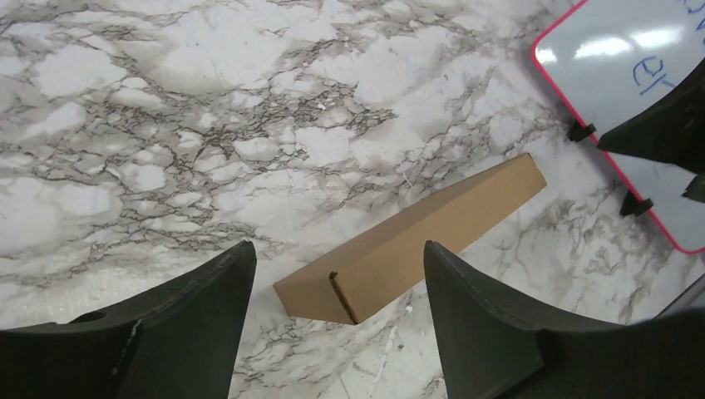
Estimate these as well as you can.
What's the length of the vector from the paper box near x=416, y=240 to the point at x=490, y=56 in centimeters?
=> 39.7 cm
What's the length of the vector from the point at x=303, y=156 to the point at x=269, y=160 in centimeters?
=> 3.3 cm
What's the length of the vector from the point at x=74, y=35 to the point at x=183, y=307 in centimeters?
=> 31.0 cm
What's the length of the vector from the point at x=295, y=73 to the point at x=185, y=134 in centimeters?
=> 12.5 cm
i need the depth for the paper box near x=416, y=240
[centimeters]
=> 22.3 cm
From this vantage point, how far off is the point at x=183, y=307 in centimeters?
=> 8.5 cm
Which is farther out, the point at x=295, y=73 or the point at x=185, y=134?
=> The point at x=295, y=73
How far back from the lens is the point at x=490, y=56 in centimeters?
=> 50.7 cm
